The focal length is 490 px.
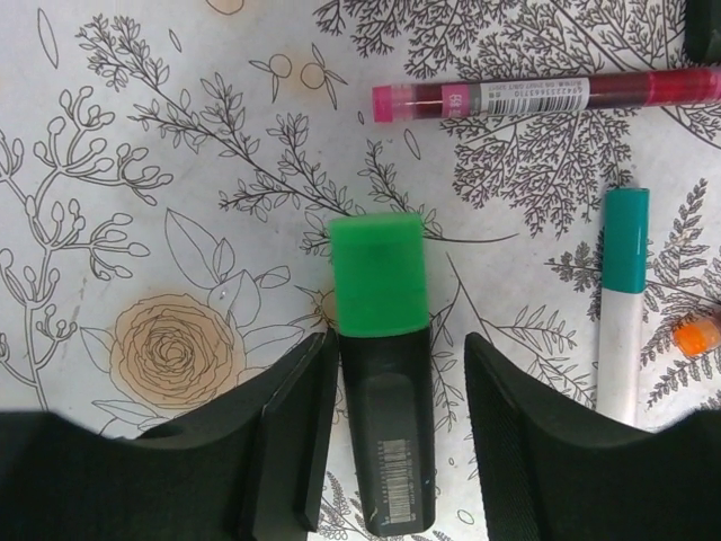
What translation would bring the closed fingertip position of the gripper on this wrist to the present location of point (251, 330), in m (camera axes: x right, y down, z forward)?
(-0.045, -0.002, 0.004)

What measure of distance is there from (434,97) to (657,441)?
0.358 ft

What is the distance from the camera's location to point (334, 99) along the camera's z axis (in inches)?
5.38

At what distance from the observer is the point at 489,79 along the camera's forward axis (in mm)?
132

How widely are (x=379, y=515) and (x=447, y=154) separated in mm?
114

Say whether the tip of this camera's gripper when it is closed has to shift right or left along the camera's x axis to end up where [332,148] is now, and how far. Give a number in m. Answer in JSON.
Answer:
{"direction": "left", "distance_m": 0.019}

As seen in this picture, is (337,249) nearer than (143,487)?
No

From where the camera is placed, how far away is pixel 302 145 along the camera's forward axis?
14.0 centimetres

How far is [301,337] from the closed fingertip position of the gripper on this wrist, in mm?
30

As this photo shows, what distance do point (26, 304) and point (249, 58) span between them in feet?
0.323

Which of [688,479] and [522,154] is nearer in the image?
[688,479]

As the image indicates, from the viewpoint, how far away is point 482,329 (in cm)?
15.2

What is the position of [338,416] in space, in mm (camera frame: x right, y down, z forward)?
(-7, 48, 159)

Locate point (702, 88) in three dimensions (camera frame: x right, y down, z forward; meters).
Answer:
(0.094, -0.050, 0.125)

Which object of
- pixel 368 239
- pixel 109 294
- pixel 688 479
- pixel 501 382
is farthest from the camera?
pixel 109 294

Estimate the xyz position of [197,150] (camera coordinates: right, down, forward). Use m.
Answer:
(-0.045, -0.034, 0.141)

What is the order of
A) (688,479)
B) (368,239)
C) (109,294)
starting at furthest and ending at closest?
(109,294)
(368,239)
(688,479)

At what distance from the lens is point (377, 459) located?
0.146m

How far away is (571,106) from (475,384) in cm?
8.1

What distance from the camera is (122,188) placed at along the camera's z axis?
144 millimetres

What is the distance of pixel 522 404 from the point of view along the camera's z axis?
0.274 ft

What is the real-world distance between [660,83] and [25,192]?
0.589ft

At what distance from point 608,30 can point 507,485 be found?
0.412ft

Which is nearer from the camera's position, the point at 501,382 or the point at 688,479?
the point at 688,479

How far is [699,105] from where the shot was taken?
0.134m

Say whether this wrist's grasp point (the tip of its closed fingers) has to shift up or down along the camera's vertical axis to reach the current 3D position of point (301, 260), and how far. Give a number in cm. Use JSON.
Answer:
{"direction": "up", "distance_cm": 2.3}

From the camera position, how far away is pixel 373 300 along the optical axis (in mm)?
131
